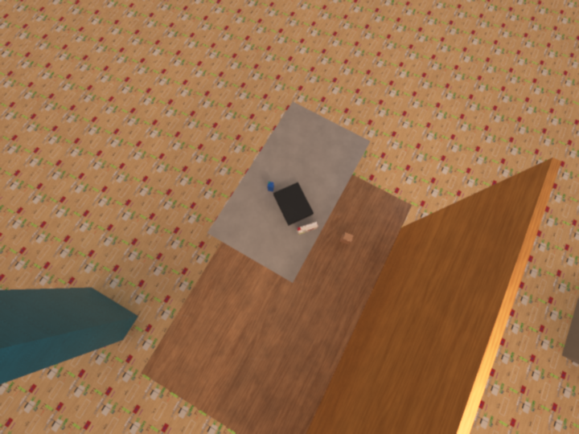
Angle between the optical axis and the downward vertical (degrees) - 13°
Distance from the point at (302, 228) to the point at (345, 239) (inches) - 6.4 inches
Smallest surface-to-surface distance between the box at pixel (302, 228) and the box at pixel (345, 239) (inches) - 3.9 inches
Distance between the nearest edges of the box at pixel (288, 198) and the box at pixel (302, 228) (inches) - 1.1 inches
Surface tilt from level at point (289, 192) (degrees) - 0°
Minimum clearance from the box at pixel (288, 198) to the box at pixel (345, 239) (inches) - 5.5 inches
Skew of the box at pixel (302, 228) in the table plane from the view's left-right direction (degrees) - 19°
